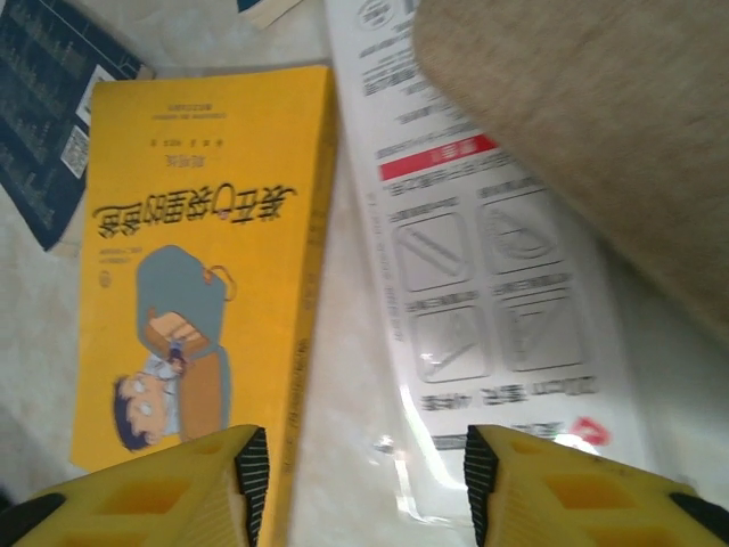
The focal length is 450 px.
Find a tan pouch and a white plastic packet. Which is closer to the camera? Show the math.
Tan pouch: pixel (603, 125), depth: about 10.7 cm
White plastic packet: pixel (477, 285), depth: about 15.2 cm
Depths: 10.7 < 15.2
Closer to the camera: tan pouch
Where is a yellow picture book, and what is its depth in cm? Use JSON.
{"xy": [194, 261], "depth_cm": 21.1}
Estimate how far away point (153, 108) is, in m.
0.224
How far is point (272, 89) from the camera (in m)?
0.192
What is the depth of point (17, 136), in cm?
30.9
